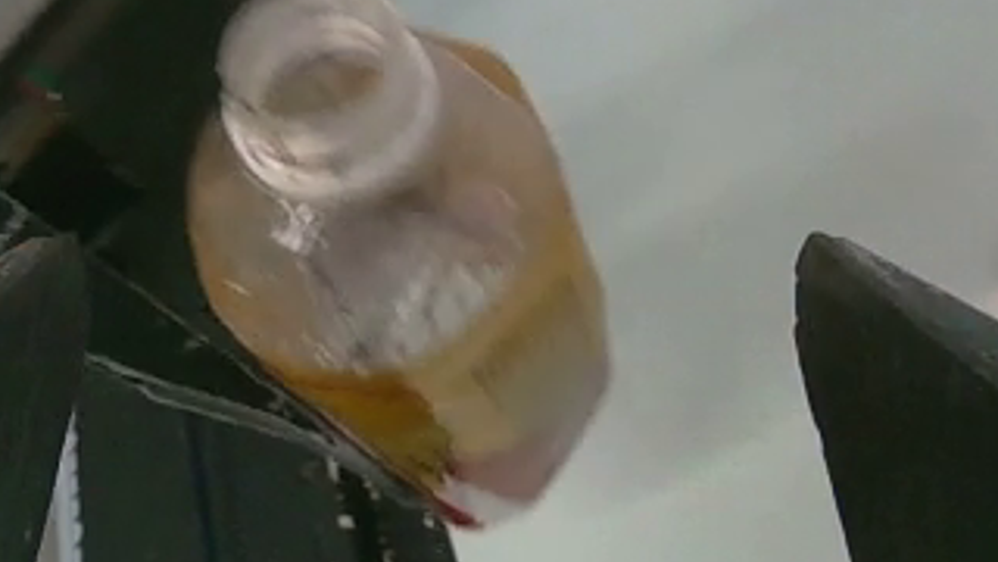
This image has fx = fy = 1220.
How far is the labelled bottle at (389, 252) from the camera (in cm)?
20.3
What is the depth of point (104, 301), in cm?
25.2
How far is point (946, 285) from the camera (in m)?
0.393
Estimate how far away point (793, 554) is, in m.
0.370
